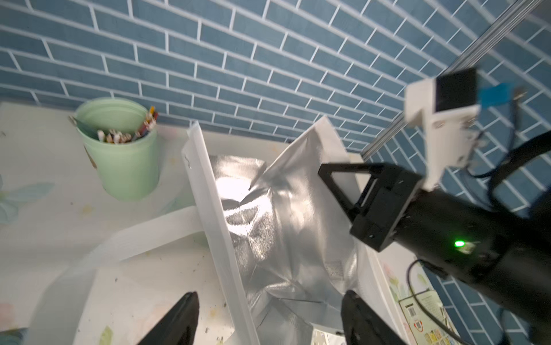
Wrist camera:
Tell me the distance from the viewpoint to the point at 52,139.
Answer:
42.5 centimeters
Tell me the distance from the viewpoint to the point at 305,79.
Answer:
56.5 centimeters
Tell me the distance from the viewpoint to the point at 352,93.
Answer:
64.6 centimeters
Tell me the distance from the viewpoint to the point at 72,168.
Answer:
40.7 centimeters
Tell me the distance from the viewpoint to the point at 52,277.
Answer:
31.2 centimeters
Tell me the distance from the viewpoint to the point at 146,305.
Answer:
33.9 centimeters
